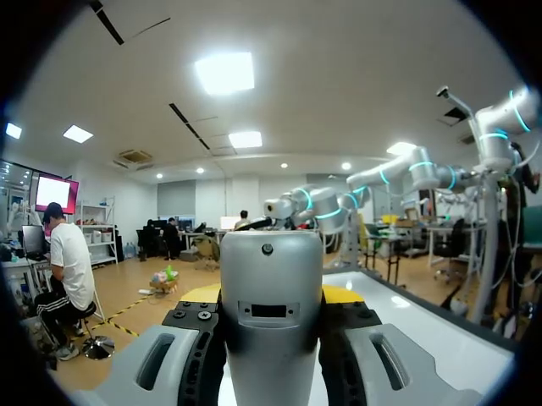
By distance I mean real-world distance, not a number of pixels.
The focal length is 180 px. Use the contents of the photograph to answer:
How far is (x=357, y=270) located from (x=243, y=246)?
871 mm

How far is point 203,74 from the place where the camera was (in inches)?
54.64

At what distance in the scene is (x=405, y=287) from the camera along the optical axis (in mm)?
1853

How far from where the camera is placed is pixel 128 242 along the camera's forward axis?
3.79m

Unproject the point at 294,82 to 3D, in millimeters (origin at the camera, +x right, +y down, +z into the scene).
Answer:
(229, -1540, 1769)

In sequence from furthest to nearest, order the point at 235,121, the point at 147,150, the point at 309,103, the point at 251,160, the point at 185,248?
the point at 185,248, the point at 251,160, the point at 147,150, the point at 235,121, the point at 309,103

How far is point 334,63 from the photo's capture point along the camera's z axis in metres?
1.38

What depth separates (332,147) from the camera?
374.6 centimetres

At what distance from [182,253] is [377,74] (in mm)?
5466

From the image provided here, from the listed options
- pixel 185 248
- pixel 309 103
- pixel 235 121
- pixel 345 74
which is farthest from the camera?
pixel 185 248

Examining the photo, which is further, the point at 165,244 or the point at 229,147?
the point at 165,244

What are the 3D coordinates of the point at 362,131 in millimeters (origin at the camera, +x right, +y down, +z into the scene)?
(1653, -1490, 2910)

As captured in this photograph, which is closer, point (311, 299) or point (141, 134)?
point (311, 299)

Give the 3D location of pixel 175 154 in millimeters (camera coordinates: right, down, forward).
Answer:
(-2274, -1259, 3509)

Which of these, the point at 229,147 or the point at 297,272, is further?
the point at 229,147

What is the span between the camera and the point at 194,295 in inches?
3.25

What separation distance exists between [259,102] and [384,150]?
327.4 cm

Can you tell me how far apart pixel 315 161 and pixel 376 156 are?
168.8cm

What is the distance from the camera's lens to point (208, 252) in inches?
138.77

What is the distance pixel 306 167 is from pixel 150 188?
5.05 meters

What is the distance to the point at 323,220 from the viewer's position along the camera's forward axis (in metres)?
0.66

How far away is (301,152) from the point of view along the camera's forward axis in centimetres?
405.3

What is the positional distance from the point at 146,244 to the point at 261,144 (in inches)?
172.89
